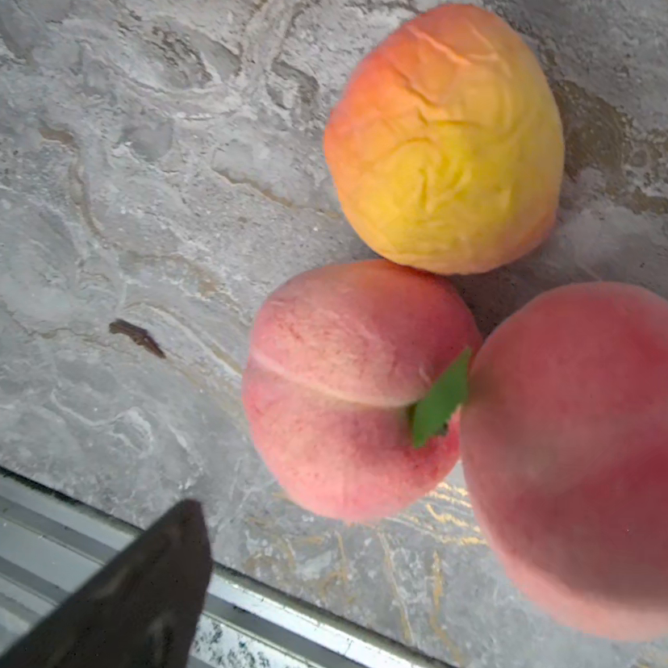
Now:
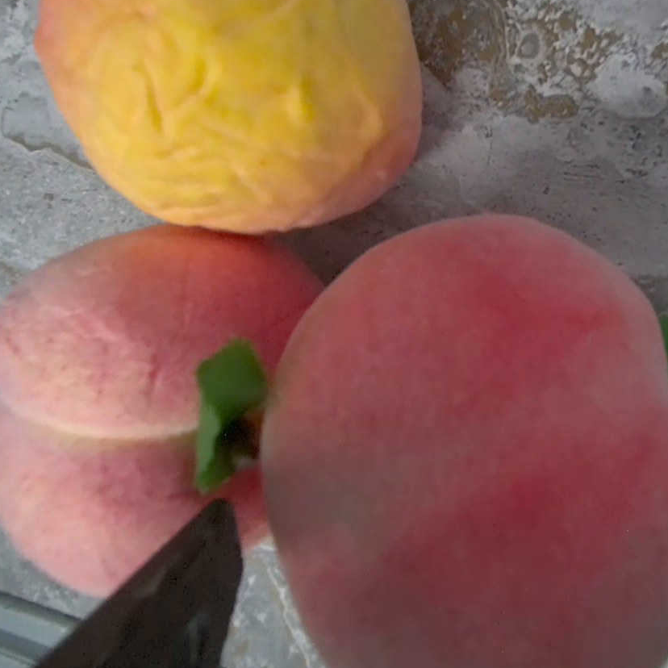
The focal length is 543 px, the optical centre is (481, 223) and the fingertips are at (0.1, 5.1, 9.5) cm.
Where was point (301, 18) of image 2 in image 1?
[519, 147]
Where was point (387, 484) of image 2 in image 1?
[572, 444]
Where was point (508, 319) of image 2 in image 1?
[646, 355]
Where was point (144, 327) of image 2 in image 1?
[389, 331]
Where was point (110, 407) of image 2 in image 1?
[367, 382]
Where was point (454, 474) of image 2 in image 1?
[615, 443]
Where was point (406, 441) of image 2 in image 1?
[585, 420]
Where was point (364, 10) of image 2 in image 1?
[548, 139]
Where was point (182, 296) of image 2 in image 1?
[410, 314]
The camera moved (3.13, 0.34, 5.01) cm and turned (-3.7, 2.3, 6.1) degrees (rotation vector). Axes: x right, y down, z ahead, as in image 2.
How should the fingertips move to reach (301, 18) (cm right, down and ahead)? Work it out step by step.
Same point in image 1: (519, 147)
Lens distortion: small
Corrected for the turn = (519, 147) rotated by (3.7, -2.3, -6.1) degrees = (487, 109)
Parallax in x = 487 - 301 = 186 px
Pixels from centre = 487 - 481 = 6 px
Depth = (focal length × move right - pixels from centre × move ahead) / parallax = (543 × 3.13 - 6 × 5.01) / 186 = (1699.59 - 30.06) / 186 = 1669.53 / 186 = 9.0 cm
Right of the camera ≈ -3.0 cm
Down from the camera ≈ -3.2 cm
Offset = (right, down, depth) - fingertips = (-3.0, -3.2, 9.0) - (0.1, 5.1, 9.5) = (-3.1, -8.3, -0.5) cm
Between the fingers? no
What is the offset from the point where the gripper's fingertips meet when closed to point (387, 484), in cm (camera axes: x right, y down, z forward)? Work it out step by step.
Same point in image 1: (572, 444)
Lens distortion: small
Corrected for the turn = (572, 444) rotated by (3.7, -2.3, -6.1) degrees = (568, 394)
Parallax in x = 568 - 387 = 181 px
Pixels from centre = 568 - 481 = 87 px
Depth = (focal length × move right - pixels from centre × move ahead) / parallax = (543 × 3.13 - 87 × 5.01) / 181 = (1699.59 - 435.87) / 181 = 1263.72 / 181 = 7.0 cm
Right of the camera ≈ -1.2 cm
Down from the camera ≈ 3.1 cm
Offset = (right, down, depth) - fingertips = (-1.2, 3.1, 7.0) - (0.1, 5.1, 9.5) = (-1.3, -2.0, -2.5) cm
Between the fingers? no
